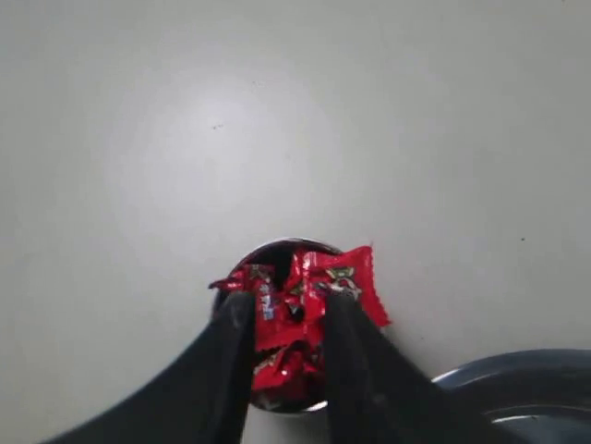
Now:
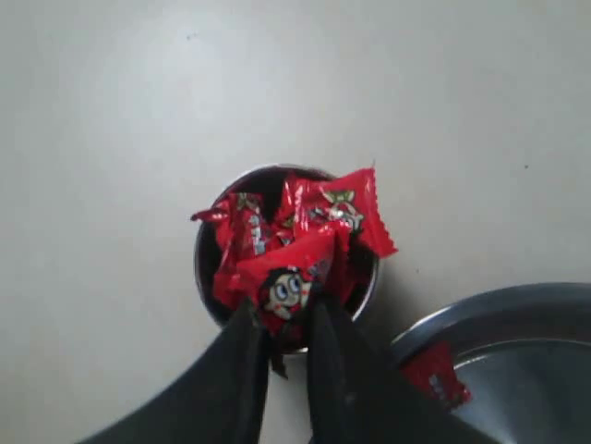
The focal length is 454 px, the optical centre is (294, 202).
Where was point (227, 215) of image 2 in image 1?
[241, 284]
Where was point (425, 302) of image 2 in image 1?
[430, 368]
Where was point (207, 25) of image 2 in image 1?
[229, 115]
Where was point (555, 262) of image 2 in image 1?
[553, 329]
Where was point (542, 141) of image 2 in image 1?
[533, 215]
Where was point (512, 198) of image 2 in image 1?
[509, 268]
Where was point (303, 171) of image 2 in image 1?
[310, 245]
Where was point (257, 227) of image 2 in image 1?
[266, 295]
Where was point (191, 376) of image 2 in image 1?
on the gripper
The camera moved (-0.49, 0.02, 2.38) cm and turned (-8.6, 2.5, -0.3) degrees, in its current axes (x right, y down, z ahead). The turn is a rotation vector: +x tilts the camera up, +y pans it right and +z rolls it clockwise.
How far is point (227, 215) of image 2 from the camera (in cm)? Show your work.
In image 1: (241, 284)
Lens distortion: small
With the camera's turn undone = (241, 284) rotated by (8.6, -2.5, 0.3) degrees = (222, 215)
Disparity in x = 222 - 227 = -5 px, too small to triangulate
Depth by eye: about 15.3 cm
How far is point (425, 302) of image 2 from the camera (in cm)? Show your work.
In image 1: (430, 368)
Lens distortion: small
With the camera's turn undone = (430, 368) rotated by (8.6, -2.5, 0.3) degrees = (403, 293)
Disparity in x = 403 - 425 = -22 px
Pixels from centre = 403 - 294 = 109 px
Depth = (focal length * move right - pixels from centre * move ahead) / disparity = (454 * (-0.49) - 109 * 2.38) / (-22) = (-222.46 - 259.42) / (-22) = -481.88 / (-22) = 21.9 cm
